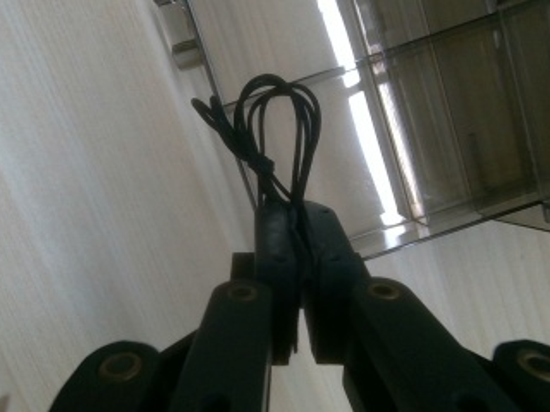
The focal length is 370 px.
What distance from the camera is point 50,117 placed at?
156 millimetres

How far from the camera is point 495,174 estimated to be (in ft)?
0.593

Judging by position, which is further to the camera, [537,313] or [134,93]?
[537,313]

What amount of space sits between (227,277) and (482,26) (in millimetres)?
160

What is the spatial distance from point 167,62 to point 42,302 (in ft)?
0.408

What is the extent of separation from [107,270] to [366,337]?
0.142 metres

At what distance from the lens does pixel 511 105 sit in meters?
0.176

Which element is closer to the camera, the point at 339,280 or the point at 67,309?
the point at 339,280

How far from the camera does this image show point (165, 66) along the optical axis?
0.158 meters

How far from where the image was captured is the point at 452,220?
18.3 centimetres

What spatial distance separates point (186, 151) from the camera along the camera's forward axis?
0.539 feet

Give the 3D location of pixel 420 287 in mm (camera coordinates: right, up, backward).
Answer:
(72, -41, -189)

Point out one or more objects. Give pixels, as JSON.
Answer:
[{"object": "coiled black cable", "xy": [272, 129]}]

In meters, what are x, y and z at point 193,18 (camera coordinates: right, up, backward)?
(-0.035, 0.080, -0.156)

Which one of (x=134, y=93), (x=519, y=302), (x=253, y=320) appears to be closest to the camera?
(x=253, y=320)

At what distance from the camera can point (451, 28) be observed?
167 mm

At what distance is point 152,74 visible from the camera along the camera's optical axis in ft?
0.517

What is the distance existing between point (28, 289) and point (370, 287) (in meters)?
0.165
